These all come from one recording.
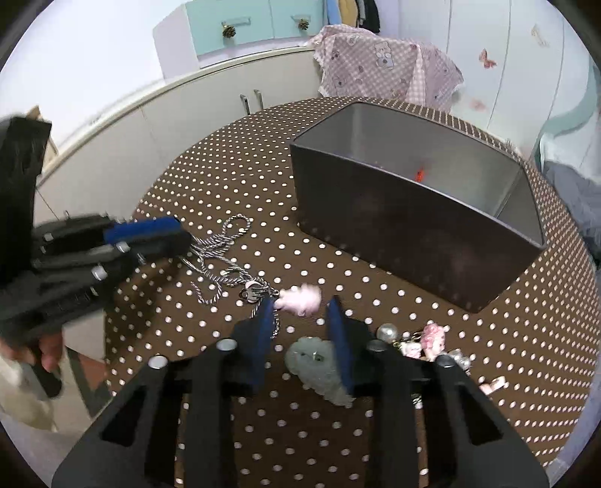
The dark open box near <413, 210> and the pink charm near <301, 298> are 0.076 metres apart.
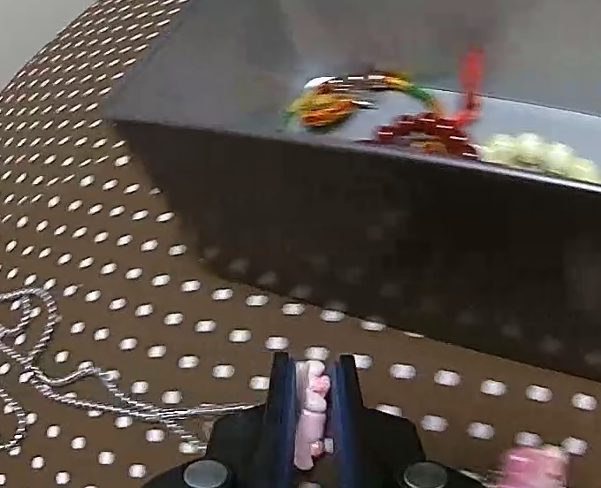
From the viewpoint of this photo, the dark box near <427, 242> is 0.103 metres away.
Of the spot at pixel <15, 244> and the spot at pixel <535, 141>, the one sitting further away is the spot at pixel <15, 244>.
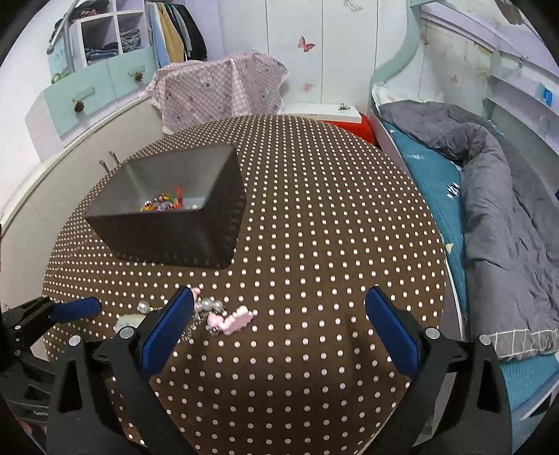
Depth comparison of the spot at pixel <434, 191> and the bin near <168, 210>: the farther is the spot at pixel <434, 191>.
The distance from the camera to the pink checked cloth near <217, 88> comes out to 0.830 metres.
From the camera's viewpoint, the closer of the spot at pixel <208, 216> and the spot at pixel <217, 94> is the spot at pixel <208, 216>.
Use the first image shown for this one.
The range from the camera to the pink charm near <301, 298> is 0.129 metres.
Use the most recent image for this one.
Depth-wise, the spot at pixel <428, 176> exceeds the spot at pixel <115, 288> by 0.544 metres.
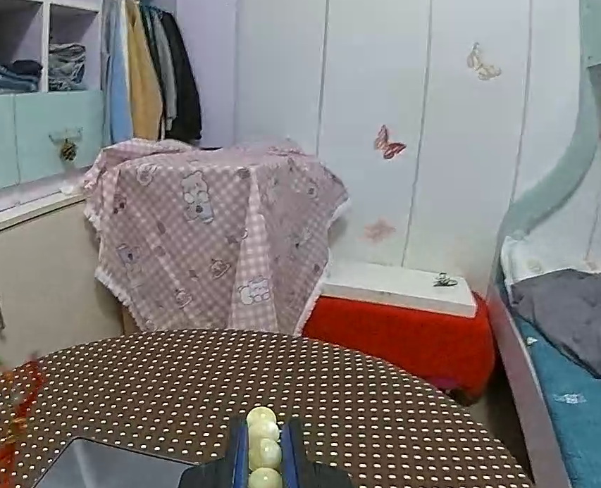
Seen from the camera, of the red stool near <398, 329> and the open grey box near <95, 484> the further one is the red stool.
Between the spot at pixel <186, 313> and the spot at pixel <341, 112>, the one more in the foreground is the spot at pixel <186, 313>.
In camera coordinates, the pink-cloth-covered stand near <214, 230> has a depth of 1.069 metres.
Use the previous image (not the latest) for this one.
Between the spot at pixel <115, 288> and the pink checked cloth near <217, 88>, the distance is 0.986 metres.
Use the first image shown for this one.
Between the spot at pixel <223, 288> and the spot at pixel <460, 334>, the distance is 0.149 metres.
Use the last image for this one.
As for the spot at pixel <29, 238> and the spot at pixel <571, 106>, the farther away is the spot at pixel <571, 106>.
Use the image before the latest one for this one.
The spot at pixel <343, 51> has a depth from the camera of 1.103 metres.
